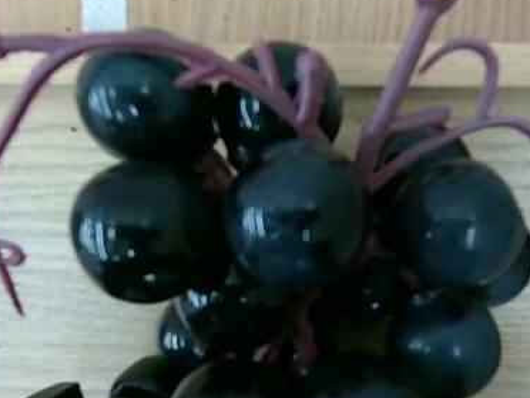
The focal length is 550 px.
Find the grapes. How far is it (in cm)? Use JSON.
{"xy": [291, 268], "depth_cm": 7.1}
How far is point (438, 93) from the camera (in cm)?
11.2
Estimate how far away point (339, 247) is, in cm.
7.1
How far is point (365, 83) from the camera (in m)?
0.108
